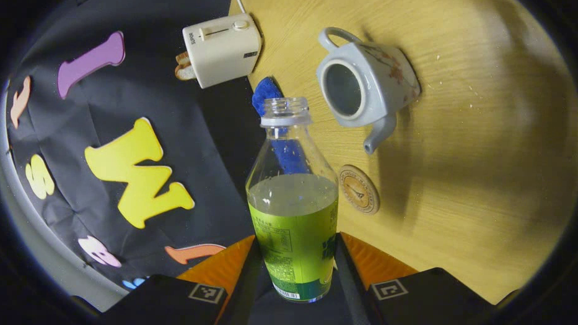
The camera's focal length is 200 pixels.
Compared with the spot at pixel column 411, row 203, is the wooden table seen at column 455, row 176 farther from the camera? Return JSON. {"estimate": false}
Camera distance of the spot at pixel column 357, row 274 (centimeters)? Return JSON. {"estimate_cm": 8.4}
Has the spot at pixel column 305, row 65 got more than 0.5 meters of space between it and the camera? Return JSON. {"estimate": false}
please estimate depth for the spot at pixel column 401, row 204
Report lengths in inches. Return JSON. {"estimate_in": 8.1}
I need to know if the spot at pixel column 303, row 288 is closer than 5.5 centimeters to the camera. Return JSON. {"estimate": false}
